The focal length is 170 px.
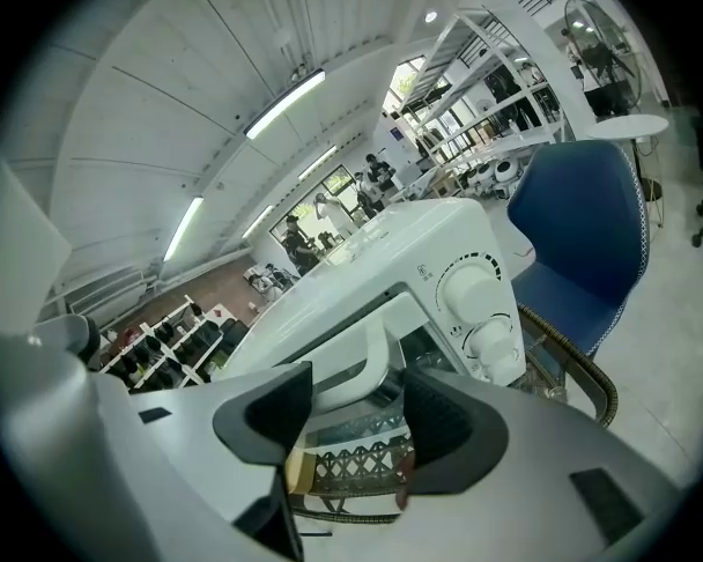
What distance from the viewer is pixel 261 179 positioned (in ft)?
11.00

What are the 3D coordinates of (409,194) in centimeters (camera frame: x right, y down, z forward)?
(88.1, -131.2, 240.2)

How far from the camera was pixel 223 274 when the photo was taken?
13.434 feet

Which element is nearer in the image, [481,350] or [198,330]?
[481,350]

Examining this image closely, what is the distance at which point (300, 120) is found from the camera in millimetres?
2421

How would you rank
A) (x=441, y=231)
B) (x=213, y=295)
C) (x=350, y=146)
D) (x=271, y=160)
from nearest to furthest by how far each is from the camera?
(x=441, y=231) < (x=271, y=160) < (x=213, y=295) < (x=350, y=146)

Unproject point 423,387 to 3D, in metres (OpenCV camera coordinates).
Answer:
(0.031, 0.046, 0.065)

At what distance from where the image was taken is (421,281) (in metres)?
0.11

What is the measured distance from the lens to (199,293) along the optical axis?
3243 mm

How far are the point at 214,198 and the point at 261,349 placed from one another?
3.77 m

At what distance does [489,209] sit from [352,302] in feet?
8.30

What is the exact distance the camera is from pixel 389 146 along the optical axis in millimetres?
4428

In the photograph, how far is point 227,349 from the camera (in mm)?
2706

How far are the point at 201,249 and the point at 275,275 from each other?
6.641 feet

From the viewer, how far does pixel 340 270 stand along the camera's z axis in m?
0.17

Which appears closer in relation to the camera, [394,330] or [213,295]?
[394,330]

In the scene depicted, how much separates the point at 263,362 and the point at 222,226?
4.80m
